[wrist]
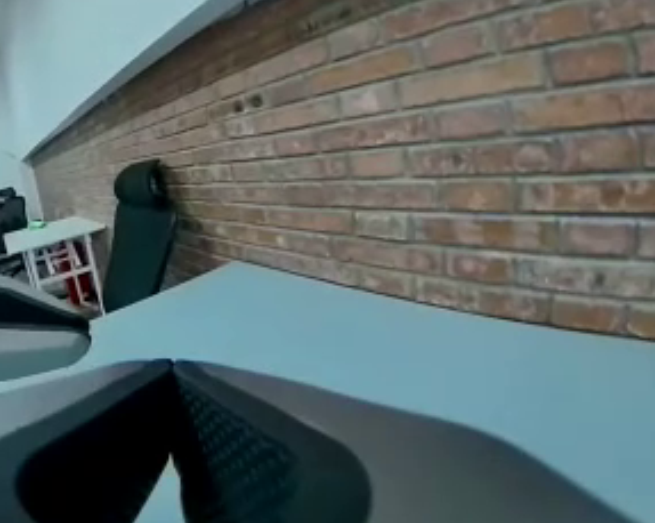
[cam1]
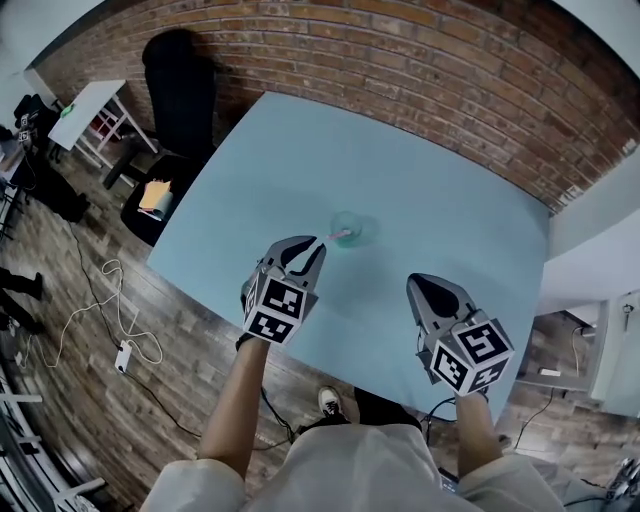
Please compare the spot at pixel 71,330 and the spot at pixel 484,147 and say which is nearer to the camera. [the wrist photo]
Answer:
spot at pixel 71,330
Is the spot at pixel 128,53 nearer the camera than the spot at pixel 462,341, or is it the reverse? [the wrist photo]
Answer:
spot at pixel 462,341
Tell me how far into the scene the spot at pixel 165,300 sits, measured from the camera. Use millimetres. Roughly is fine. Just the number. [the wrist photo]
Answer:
791
